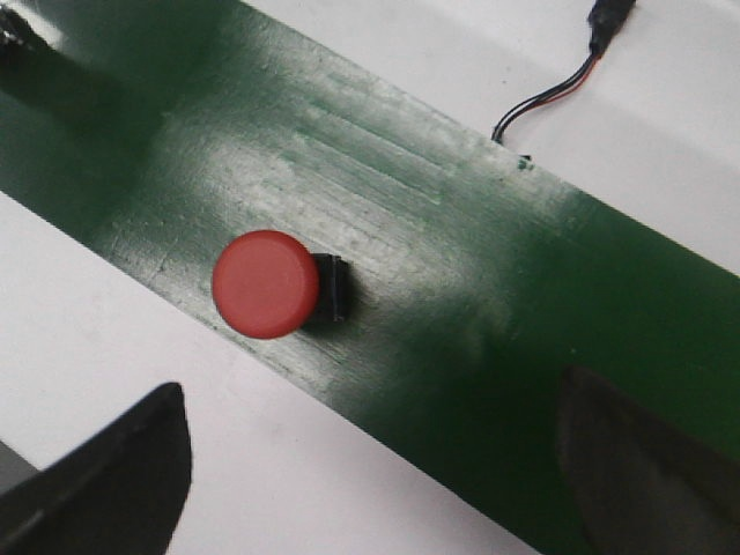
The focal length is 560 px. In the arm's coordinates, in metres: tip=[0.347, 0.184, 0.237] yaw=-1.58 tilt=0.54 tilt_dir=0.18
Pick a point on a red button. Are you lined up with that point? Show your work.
Red button: at (266, 272)
Spot straight below the gripper: (409, 389)
Gap right in the picture: about -0.039 m
Gap up in the picture: about 0.041 m
Picture right, in the arm's axes = (cos(yaw), sin(yaw)) = (cos(-1.58), sin(-1.58)) = (-0.009, -1.000)
Picture up, in the arm's axes = (-sin(yaw), cos(yaw)) = (1.000, -0.009)
Move = gap right * picture right + gap up * picture up = -0.039 * (-0.009, -1.000) + 0.041 * (1.000, -0.009) = (0.041, 0.039) m
Goal = tip + move = (0.347, 0.184) + (0.041, 0.039) = (0.388, 0.223) m
Distance to move = sqrt(0.041^2 + 0.039^2) = 0.057 m
Lined up (within 0.02 m)? 0.057 >= 0.02, so no
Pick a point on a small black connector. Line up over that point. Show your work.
Small black connector: at (605, 31)
Spot straight below the gripper: (409, 389)
Gap right in the picture: about 0.111 m
Gap up in the picture: about 0.185 m
Picture right, in the arm's axes = (cos(yaw), sin(yaw)) = (cos(-1.58), sin(-1.58)) = (-0.009, -1.000)
Picture up, in the arm's axes = (-sin(yaw), cos(yaw)) = (1.000, -0.009)
Move = gap right * picture right + gap up * picture up = 0.111 * (-0.009, -1.000) + 0.185 * (1.000, -0.009) = (0.184, -0.113) m
Goal = tip + move = (0.347, 0.184) + (0.184, -0.113) = (0.531, 0.071) m
Distance to move = sqrt(0.184^2 + (-0.113)^2) = 0.216 m
Lined up already (within 0.02 m)? 0.216 >= 0.02, so no
